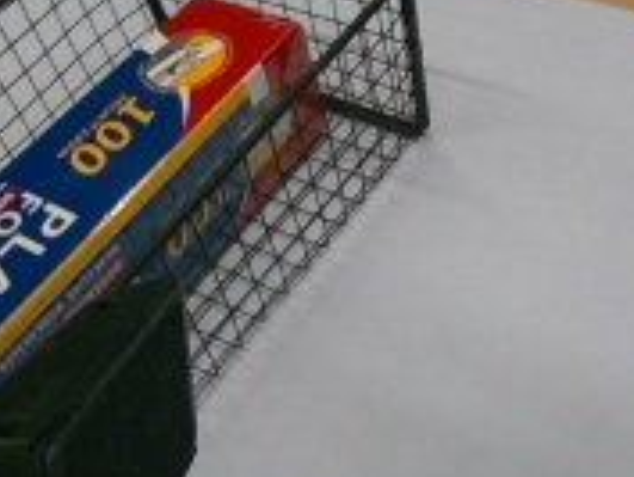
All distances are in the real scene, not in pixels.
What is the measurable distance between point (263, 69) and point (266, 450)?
136 mm

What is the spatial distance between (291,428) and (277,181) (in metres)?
0.11

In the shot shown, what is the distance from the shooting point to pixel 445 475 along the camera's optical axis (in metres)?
0.24

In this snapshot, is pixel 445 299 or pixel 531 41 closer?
pixel 445 299

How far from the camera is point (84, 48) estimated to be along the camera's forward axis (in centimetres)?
42.2

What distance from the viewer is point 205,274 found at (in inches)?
12.16

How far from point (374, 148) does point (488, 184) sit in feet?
0.17

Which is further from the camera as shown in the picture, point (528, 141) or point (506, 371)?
point (528, 141)

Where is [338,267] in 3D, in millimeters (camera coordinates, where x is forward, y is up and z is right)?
(300, -11, 9)

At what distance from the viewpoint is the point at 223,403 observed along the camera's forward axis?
27.2 centimetres

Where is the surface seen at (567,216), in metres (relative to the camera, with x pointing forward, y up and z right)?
(0.294, 0.008, 0.098)

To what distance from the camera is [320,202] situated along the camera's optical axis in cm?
32.4

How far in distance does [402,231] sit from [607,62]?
0.436ft

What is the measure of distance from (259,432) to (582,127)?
18.4 cm

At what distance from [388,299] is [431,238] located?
0.105 ft

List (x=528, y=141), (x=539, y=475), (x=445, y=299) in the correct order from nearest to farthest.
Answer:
(x=539, y=475), (x=445, y=299), (x=528, y=141)

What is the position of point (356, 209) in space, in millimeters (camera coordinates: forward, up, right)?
(317, 11, 17)

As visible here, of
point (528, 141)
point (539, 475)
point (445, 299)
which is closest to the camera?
point (539, 475)

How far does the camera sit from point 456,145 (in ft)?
1.08

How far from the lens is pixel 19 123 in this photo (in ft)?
1.28

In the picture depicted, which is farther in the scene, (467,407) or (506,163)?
(506,163)

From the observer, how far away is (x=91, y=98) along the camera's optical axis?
0.30 m

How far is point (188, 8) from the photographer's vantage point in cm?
32.2
